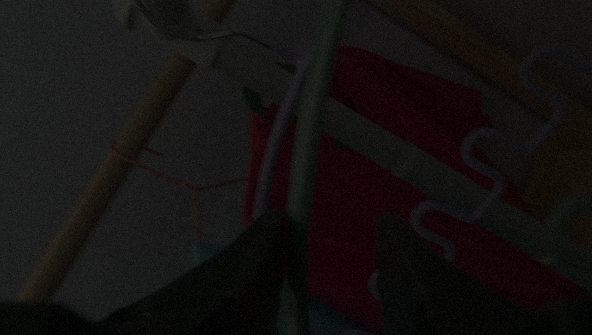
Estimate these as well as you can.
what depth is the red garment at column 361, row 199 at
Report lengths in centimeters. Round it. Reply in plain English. The depth at the red garment at column 361, row 199 is 50 cm.
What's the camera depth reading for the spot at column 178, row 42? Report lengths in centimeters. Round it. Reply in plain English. The image puts the spot at column 178, row 42 at a depth of 28 cm.
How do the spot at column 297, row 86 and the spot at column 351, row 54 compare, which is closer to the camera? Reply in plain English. For the spot at column 297, row 86 versus the spot at column 351, row 54, closer to the camera is the spot at column 297, row 86.
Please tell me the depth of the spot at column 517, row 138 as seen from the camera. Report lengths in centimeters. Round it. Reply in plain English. By my estimate, the spot at column 517, row 138 is 76 cm from the camera.
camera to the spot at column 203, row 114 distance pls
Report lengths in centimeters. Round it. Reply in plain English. From where the picture was taken, the spot at column 203, row 114 is about 69 cm away.
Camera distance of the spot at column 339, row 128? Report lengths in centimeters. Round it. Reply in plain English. Seen from the camera, the spot at column 339, row 128 lies at a depth of 30 cm.
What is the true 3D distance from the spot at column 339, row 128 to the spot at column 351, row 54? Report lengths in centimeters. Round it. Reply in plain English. Measured point to point, the spot at column 339, row 128 and the spot at column 351, row 54 are 42 cm apart.
